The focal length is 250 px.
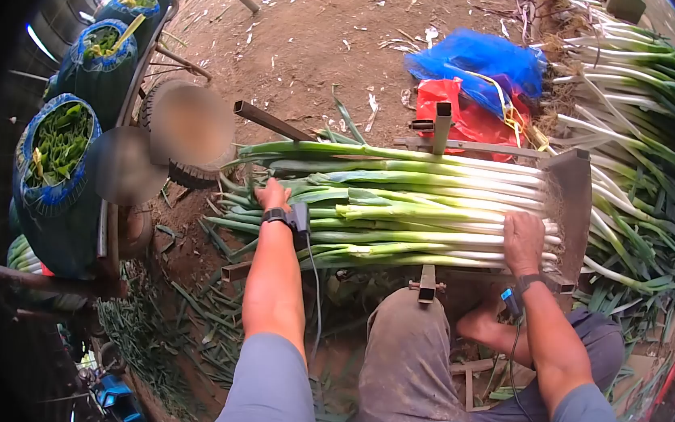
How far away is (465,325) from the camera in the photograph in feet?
1.88

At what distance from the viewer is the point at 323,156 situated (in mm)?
640

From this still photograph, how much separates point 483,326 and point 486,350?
208 mm

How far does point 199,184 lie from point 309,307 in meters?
0.58

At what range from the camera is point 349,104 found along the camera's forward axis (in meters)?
0.83

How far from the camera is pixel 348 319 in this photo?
0.78 metres

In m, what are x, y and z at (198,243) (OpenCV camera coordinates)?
(-0.682, 0.156, 1.072)

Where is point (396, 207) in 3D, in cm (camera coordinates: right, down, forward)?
(12.2, -0.8, 50.8)

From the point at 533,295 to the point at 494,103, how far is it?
55.6 centimetres

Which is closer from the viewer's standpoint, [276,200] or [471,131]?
[276,200]

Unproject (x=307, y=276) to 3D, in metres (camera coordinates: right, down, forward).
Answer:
(-0.105, 0.227, 0.836)

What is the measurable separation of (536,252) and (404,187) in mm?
338

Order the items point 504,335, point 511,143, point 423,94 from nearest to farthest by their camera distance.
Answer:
point 504,335 → point 511,143 → point 423,94

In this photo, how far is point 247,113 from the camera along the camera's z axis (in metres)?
0.45

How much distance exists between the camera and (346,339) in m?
0.78

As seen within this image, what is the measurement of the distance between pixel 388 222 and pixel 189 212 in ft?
3.52

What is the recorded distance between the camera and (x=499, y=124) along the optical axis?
0.59 m

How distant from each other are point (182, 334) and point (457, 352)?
4.500 ft

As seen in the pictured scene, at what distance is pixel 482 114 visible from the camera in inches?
24.28

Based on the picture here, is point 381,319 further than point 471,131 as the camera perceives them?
No

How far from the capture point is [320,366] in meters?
0.79

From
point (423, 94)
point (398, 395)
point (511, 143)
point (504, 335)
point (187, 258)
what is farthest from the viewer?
point (187, 258)

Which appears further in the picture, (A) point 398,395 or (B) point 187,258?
(B) point 187,258
